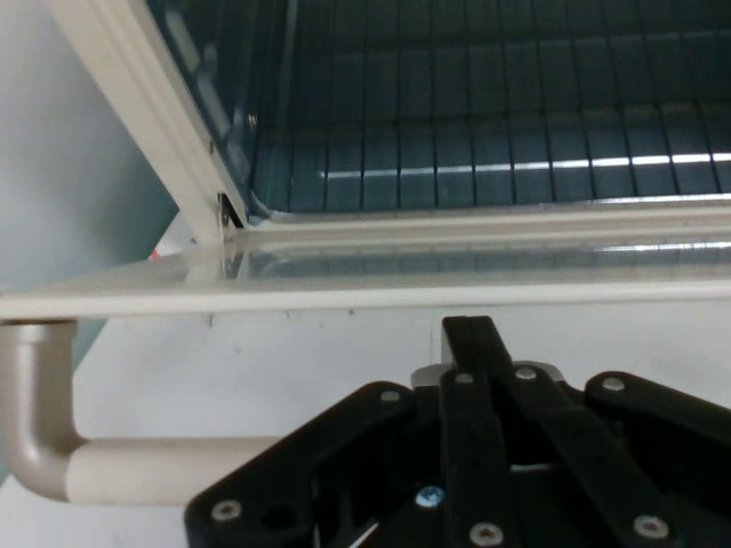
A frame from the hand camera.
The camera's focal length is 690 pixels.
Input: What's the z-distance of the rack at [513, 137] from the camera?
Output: 443 mm
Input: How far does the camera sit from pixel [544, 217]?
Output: 408 mm
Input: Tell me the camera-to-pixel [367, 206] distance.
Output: 436 mm
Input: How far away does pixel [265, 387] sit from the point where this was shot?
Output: 409 mm
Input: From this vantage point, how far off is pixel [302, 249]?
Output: 412 mm
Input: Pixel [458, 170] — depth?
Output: 438 mm
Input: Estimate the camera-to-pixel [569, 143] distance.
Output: 436 mm
